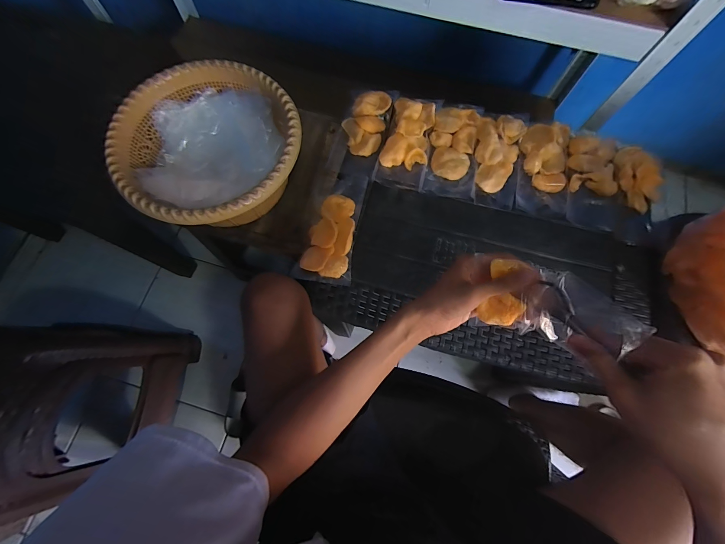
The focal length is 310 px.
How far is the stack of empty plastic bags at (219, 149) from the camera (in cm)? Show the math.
Opposite edges: (137, 170), (272, 170)
Actual span ≈ 21.1 cm
Span in the image = 272 − 137 = 135 px
Distance from the camera = focal length × actual span / span in the image = 310 × 21.1 / 135 = 48.5 cm
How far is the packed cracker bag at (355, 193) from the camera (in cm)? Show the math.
Opposite edges: (342, 174), (323, 283)
Actual span ≈ 18.7 cm
Span in the image = √((342 − 323)² + (283 − 174)²) = 111 px
Distance from the camera = focal length × actual span / span in the image = 310 × 18.7 / 111 = 52.2 cm
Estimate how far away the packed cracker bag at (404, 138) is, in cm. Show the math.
Opposite edges: (419, 99), (395, 186)
Actual span ≈ 16.2 cm
Span in the image = √((419 − 395)² + (186 − 99)²) = 90 px
Distance from the camera = focal length × actual span / span in the image = 310 × 16.2 / 90 = 55.8 cm
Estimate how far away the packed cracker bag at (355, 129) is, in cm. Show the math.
Opposite edges: (374, 90), (353, 175)
Actual span ≈ 16.3 cm
Span in the image = √((374 − 353)² + (175 − 90)²) = 88 px
Distance from the camera = focal length × actual span / span in the image = 310 × 16.3 / 88 = 57.4 cm
